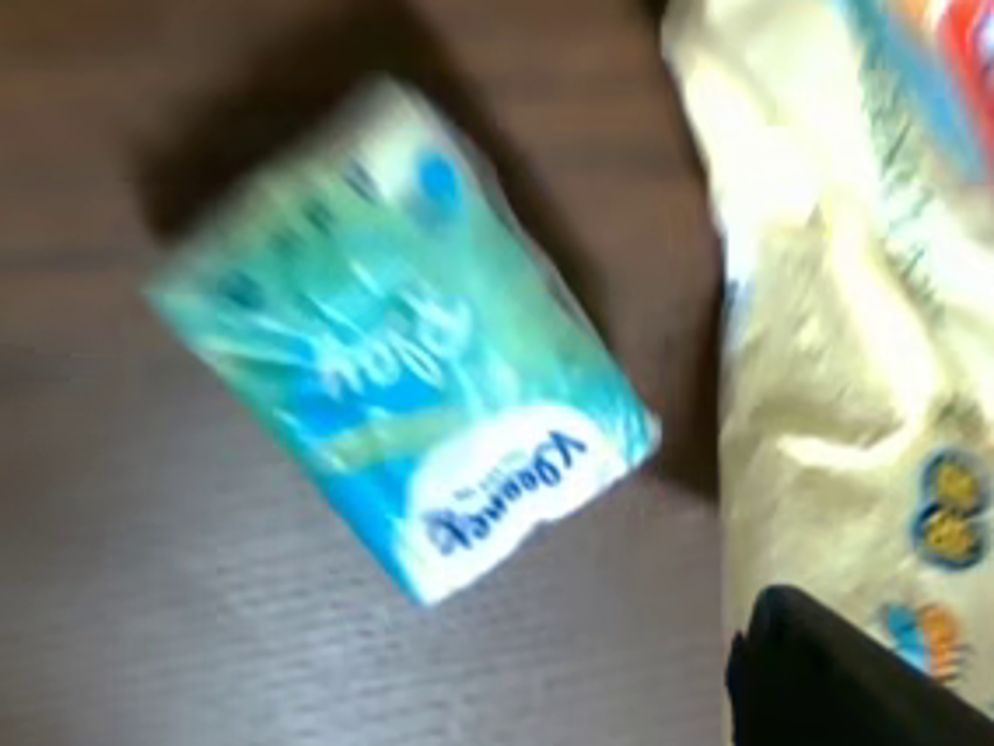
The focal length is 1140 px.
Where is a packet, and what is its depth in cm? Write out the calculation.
Pixel: (365, 299)
Edges: (268, 169), (541, 521)
Size in pixels = sqrt((541 - 268)**2 + (521 - 169)**2) = 445 px
Physical size ~ 7.1 cm
Distance from the camera = focal length * physical size / size in pixels = 1140 * 7.1 / 445 = 18.2 cm
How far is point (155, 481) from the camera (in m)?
0.208
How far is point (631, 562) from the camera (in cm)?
22.3
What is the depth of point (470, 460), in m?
0.177
